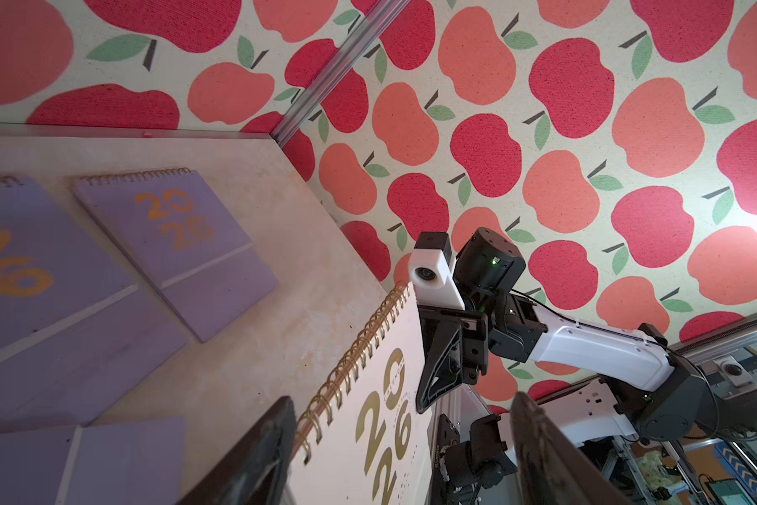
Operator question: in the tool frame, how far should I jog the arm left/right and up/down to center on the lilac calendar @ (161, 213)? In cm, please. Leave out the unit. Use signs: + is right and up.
(-30.8, -4.0)
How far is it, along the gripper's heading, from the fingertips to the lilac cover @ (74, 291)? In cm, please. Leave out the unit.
15.2
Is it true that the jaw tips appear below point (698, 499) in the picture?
no
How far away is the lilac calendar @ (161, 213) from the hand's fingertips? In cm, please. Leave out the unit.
42.0
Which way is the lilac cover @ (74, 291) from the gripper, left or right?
left
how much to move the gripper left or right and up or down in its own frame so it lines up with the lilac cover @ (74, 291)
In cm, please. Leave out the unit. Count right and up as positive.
(-29.9, -6.3)
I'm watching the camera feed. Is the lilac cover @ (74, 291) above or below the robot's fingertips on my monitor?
above
